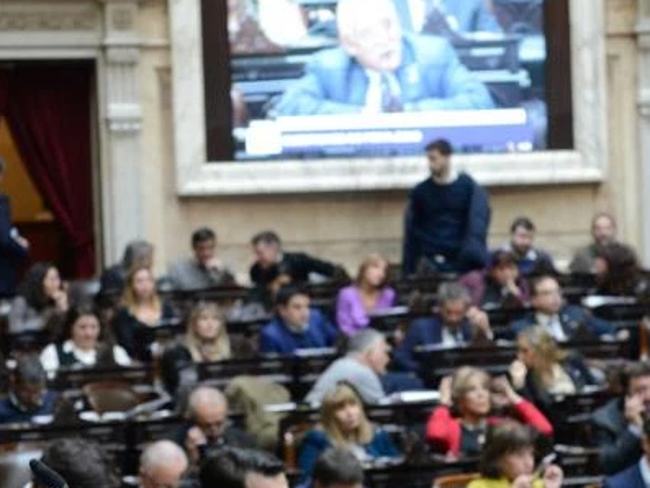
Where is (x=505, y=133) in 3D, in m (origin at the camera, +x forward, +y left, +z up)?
(16.38, -1.41, 0.86)

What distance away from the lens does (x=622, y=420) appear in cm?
976

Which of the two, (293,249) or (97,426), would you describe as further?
(293,249)

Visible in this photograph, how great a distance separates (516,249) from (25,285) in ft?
12.0

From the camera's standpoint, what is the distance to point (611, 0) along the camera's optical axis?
1670cm

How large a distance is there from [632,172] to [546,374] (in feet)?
19.9

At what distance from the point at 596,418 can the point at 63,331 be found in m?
3.67

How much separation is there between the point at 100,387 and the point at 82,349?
2.64 ft

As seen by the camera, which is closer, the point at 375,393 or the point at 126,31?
the point at 375,393

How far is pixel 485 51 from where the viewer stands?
16.4m

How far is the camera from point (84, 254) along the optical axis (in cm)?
1646

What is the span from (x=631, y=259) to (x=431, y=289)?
178cm

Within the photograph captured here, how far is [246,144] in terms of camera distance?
16.0 metres

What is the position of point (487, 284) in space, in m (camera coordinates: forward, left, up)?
(13.64, -1.06, -0.26)

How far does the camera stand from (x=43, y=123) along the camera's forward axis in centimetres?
1629

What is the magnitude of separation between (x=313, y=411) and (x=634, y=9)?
7522 millimetres

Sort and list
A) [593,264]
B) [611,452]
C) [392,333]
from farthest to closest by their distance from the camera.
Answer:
[593,264]
[392,333]
[611,452]

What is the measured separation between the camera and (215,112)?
15923mm

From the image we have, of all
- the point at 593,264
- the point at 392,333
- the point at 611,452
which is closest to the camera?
the point at 611,452

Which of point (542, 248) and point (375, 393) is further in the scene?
point (542, 248)

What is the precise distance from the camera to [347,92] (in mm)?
16153

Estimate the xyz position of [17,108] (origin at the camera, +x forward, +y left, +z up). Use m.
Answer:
(16.23, 2.40, 1.05)

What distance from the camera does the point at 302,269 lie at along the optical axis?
14621mm
